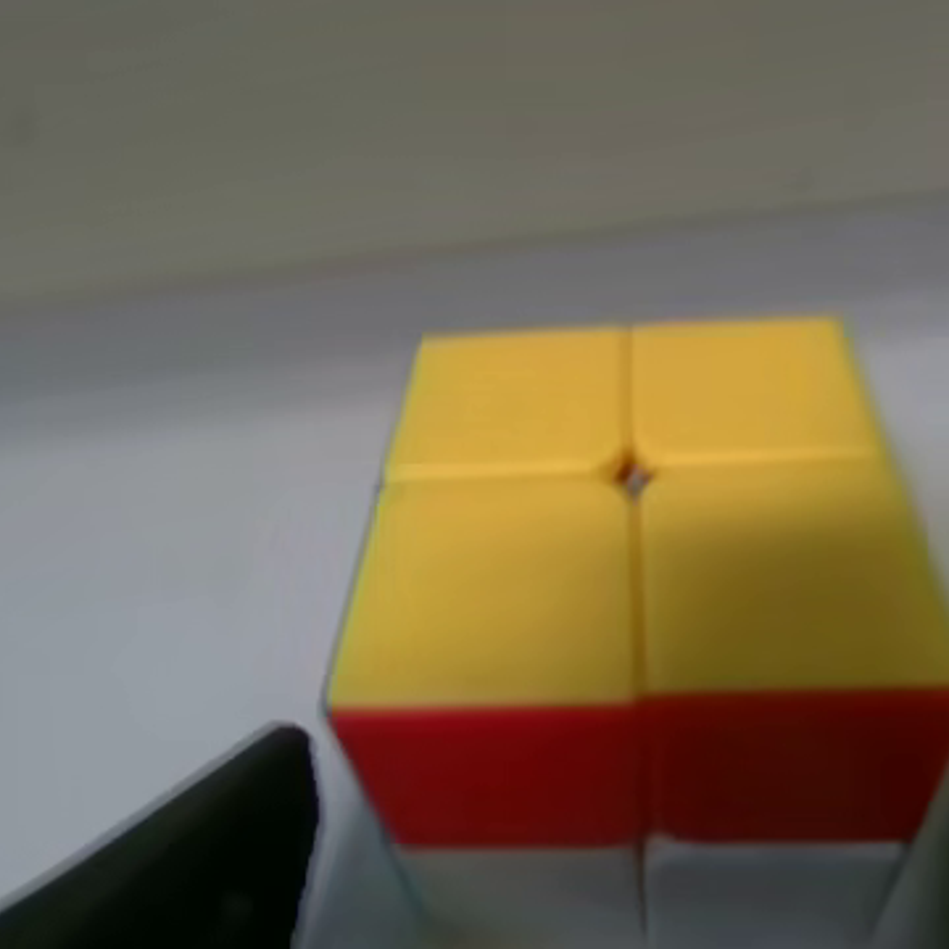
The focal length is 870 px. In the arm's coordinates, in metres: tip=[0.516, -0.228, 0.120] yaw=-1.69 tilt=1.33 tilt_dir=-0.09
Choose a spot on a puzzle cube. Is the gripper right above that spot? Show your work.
Puzzle cube: at (655, 570)
Spot straight below the gripper: (588, 747)
Offset right in the image ≈ 0.008 m
Offset up in the image ≈ 0.006 m
Image right, in the arm's axes = (cos(yaw), sin(yaw)) = (cos(-1.69), sin(-1.69)) = (-0.119, -0.993)
Image up, in the arm's axes = (-sin(yaw), cos(yaw)) = (0.993, -0.119)
Move = offset right × image right + offset up × image up = 0.008 × (-0.119, -0.993) + 0.006 × (0.993, -0.119) = (0.005, -0.009) m
New position = tip + move = (0.516, -0.228) + (0.005, -0.009) = (0.521, -0.237) m
Length of the move = √(0.005² + (-0.009)²) = 0.010 m
Lined up (within 0.02 m)? 0.010 < 0.02, so yes
